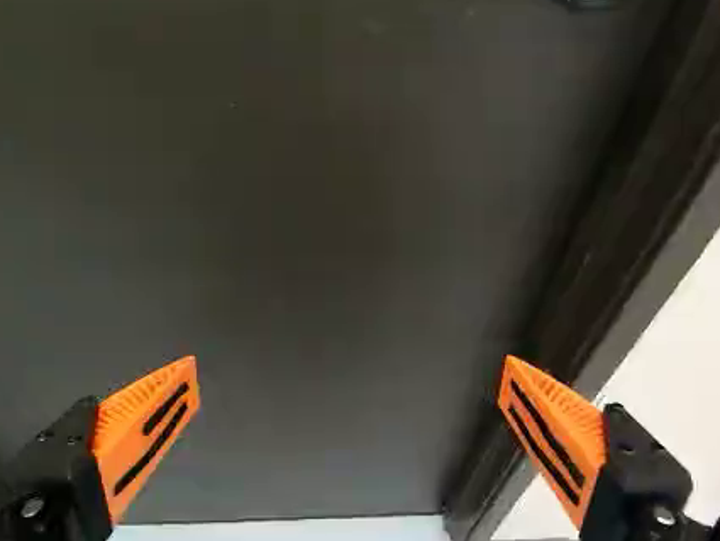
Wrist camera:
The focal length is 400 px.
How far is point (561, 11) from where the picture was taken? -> About 11.8 inches from the camera.
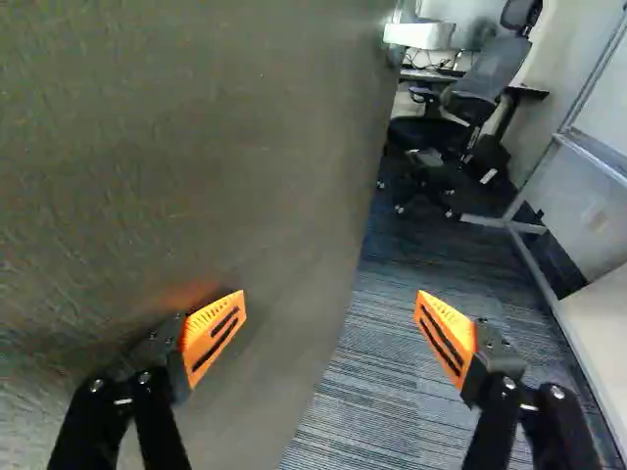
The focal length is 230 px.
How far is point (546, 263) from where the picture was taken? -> About 55.2 inches from the camera.
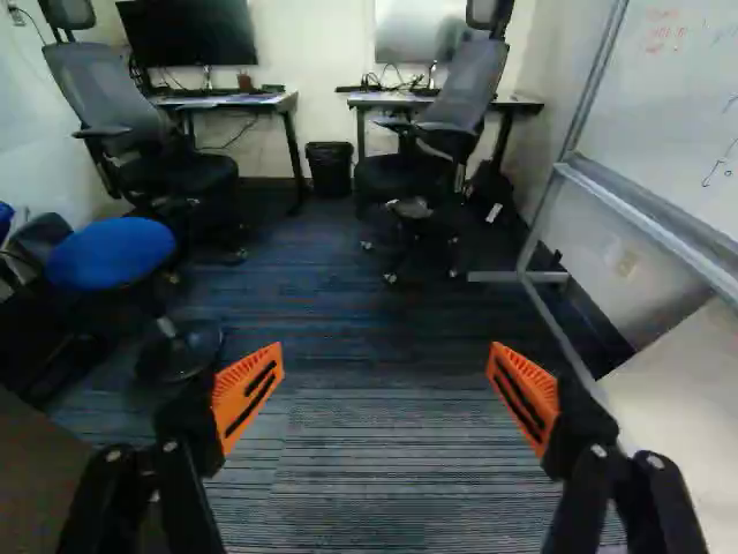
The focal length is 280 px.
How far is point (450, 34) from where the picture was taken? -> About 69.3 inches from the camera.
